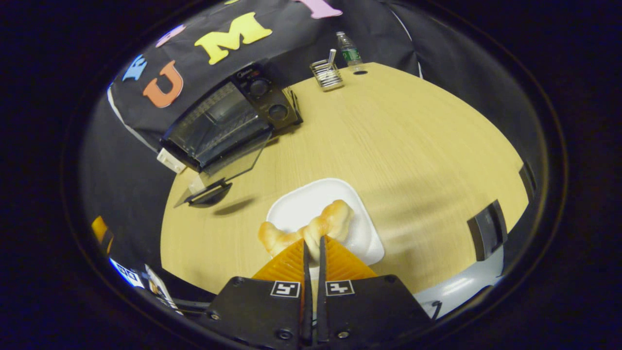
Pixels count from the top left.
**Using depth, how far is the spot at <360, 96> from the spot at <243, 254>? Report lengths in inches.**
It comes to 17.5 in.

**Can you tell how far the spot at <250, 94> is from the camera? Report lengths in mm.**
About 237 mm from the camera.

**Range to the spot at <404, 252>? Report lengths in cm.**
It's about 13.1 cm away.

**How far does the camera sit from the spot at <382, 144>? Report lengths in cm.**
Roughly 21.8 cm from the viewpoint.

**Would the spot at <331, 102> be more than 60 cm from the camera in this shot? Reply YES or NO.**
NO

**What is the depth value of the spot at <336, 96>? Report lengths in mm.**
353 mm, roughly.

